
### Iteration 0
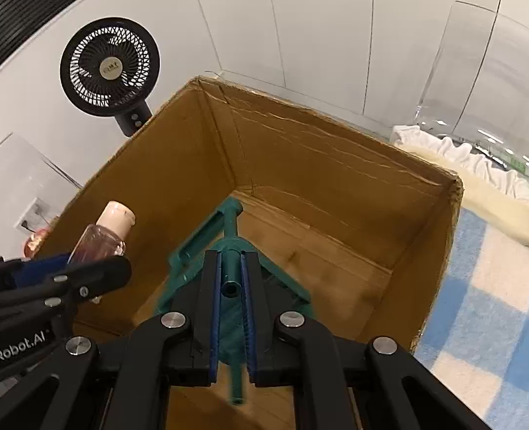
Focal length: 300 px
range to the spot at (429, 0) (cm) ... 67.4

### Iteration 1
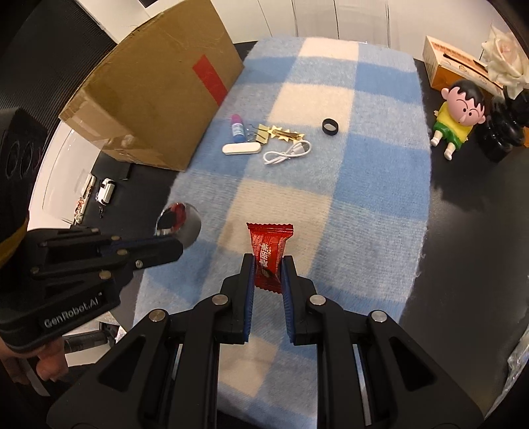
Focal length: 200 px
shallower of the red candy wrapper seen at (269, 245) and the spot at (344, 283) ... red candy wrapper seen at (269, 245)

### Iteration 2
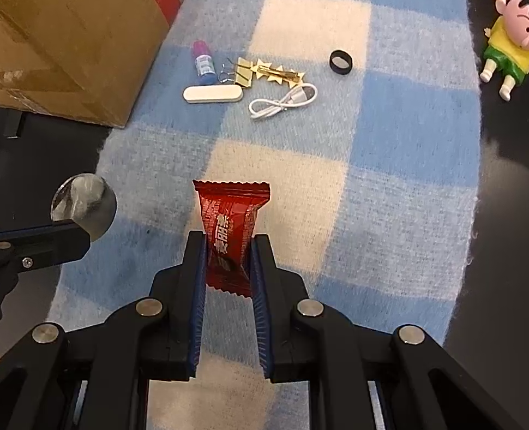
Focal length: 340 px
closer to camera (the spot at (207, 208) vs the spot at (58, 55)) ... spot at (207, 208)
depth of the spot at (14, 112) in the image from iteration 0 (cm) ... 77.0

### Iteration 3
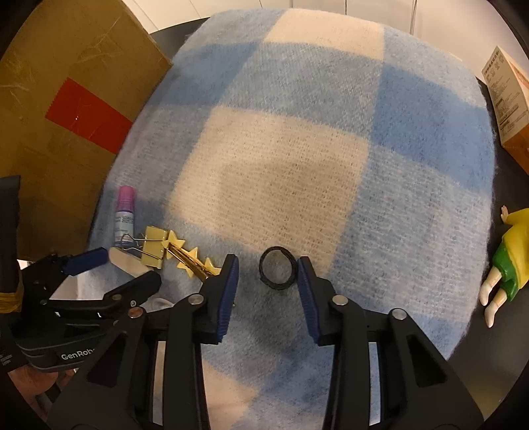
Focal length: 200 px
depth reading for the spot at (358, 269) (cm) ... 11.4
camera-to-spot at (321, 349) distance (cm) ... 10.9
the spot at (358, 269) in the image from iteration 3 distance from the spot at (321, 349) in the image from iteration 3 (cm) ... 5.9

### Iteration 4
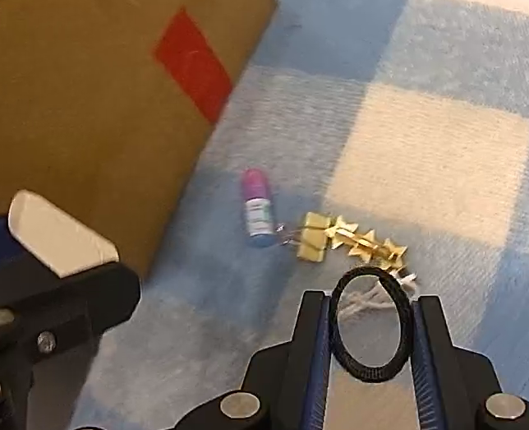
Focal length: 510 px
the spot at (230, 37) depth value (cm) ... 39.0

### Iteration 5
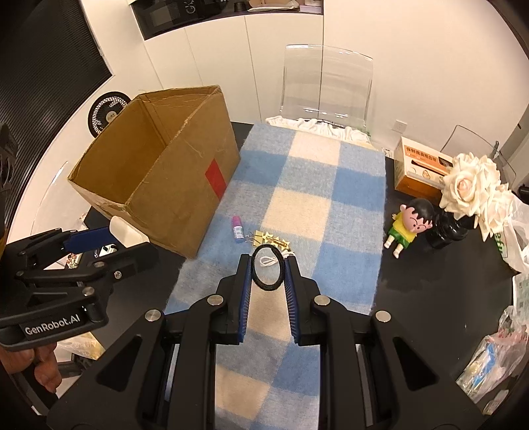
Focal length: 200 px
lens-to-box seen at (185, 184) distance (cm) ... 32.0
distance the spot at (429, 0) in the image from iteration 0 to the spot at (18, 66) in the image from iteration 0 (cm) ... 140.0
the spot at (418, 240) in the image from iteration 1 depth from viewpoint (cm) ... 20.1
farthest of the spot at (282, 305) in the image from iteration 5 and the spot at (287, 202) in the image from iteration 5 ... spot at (287, 202) in the image from iteration 5
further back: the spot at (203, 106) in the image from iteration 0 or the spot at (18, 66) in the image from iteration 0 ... spot at (18, 66) in the image from iteration 0
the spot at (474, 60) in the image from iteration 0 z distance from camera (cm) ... 74.0
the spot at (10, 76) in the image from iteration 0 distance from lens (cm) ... 68.5
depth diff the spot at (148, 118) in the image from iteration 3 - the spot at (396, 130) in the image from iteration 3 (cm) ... 6.3
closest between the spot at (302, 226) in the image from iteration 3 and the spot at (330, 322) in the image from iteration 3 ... spot at (330, 322) in the image from iteration 3
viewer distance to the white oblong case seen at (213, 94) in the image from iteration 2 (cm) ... 32.9
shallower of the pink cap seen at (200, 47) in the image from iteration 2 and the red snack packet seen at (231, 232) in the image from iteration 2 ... red snack packet
